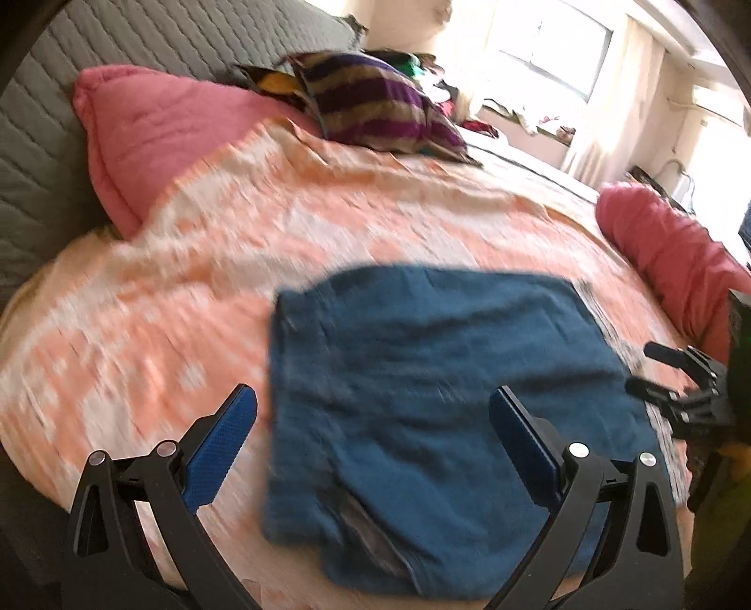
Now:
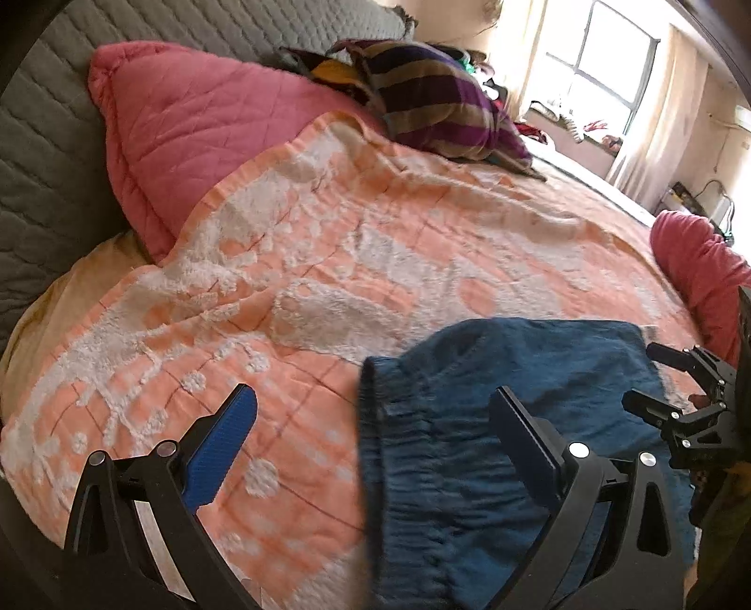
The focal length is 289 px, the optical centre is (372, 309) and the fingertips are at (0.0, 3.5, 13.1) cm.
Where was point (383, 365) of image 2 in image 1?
[291, 296]
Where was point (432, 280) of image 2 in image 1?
[345, 242]
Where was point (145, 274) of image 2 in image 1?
[118, 249]
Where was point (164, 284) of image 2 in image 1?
[133, 254]
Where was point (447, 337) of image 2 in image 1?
[346, 274]
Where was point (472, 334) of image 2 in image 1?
[371, 275]
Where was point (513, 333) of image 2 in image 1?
[412, 273]
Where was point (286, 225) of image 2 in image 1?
[228, 208]
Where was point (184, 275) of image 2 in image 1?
[149, 247]
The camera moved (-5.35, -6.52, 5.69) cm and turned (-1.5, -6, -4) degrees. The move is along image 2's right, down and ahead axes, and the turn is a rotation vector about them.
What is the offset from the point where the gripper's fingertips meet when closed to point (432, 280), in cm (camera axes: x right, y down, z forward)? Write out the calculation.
Match in image 1: (345, 242)
Lens distortion: small
Without the rotation = (345, 242) rotated by (1.5, 6, 4) degrees = (380, 234)
Disparity in x = 380 - 432 = -52 px
Pixels from centre = 380 - 372 = 8 px
Depth = (focal length * move right - pixels from centre * move ahead) / disparity = (289 * (-5.35) - 8 * 5.69) / (-52) = (-1546.15 - 45.52) / (-52) = -1591.67 / (-52) = 30.6 cm
Right of the camera = (x - centre x) * depth / focal length = (432 - 372) * 30.6 / 289 = 6.4 cm
Down from the camera = (y - centre y) * depth / focal length = (280 - 309) * 30.6 / 289 = -3.1 cm
Offset = (right, down, depth) - fingertips = (6.4, -3.1, 30.6) - (0.0, 3.5, 13.1) = (6.4, -6.6, 17.5) cm
Between the fingers? no
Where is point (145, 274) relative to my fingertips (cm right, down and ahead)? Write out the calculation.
Match in image 1: (118, 249)
Lens distortion: too large to triangulate
Depth ≈ 20.3 cm
Right of the camera ≈ -20.8 cm
Down from the camera ≈ -3.2 cm
Offset = (right, down, depth) - fingertips = (-20.8, -3.2, 20.3) - (0.0, 3.5, 13.1) = (-20.8, -6.7, 7.2) cm
Between the fingers? no
